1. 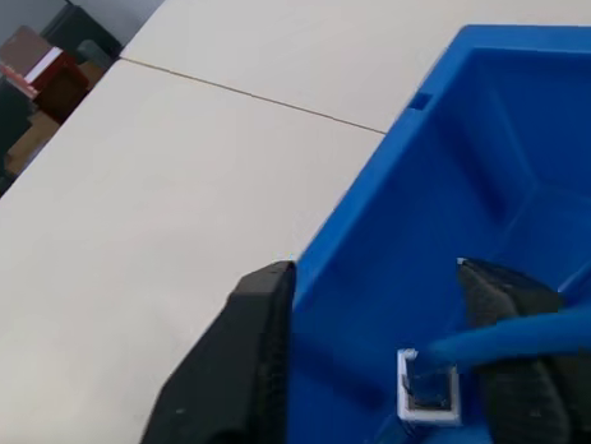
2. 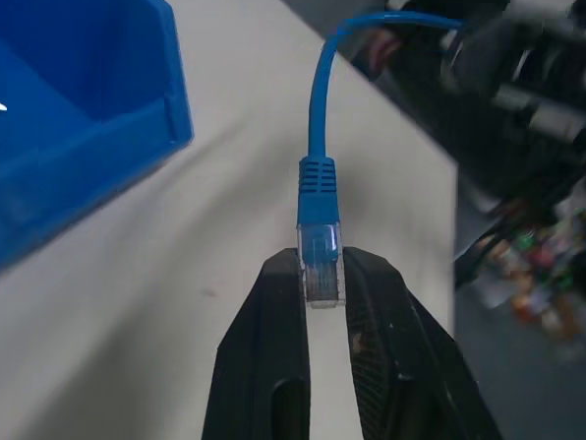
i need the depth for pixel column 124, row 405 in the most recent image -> ~146 mm.
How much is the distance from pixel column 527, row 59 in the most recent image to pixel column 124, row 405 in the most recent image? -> ~199 mm.
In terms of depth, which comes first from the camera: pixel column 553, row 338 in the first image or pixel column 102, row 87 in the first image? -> Pixel column 553, row 338 in the first image.
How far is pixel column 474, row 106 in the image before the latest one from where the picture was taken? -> ~171 mm.
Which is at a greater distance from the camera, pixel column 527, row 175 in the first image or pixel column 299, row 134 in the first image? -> Pixel column 299, row 134 in the first image.
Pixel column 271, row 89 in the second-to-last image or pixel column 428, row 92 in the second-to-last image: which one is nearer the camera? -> Pixel column 428, row 92 in the second-to-last image.
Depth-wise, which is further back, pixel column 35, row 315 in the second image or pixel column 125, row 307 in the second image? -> Pixel column 125, row 307 in the second image.
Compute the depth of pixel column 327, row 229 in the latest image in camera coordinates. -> ~99 mm.
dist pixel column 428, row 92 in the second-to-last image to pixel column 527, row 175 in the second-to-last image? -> ~63 mm.
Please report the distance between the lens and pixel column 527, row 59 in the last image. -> ~142 mm.
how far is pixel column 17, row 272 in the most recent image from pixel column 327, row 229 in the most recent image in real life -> ~131 mm.
